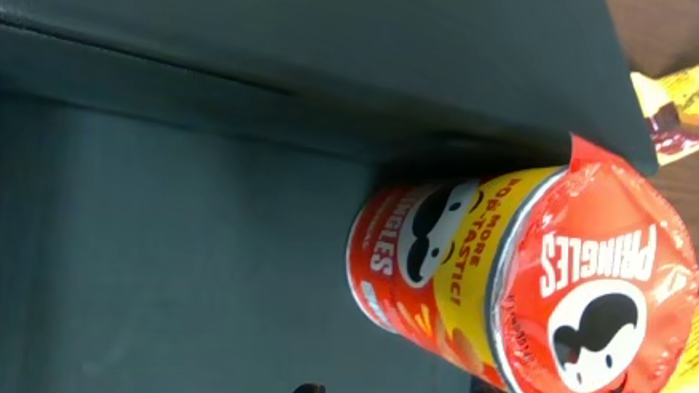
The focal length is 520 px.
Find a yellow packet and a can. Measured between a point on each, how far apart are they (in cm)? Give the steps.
Yellow packet: at (696, 103), depth: about 26.6 cm
Can: at (525, 267), depth: about 12.2 cm
Gap across the image: about 14.6 cm
Depth gap = 26.6 - 12.2 = 14.4 cm
Distance = sqrt(gap across the image^2 + depth gap^2) = sqrt(14.6^2 + 14.4^2) = 20.5 cm
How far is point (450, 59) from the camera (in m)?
0.142
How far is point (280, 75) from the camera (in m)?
0.116
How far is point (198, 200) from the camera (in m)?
0.184
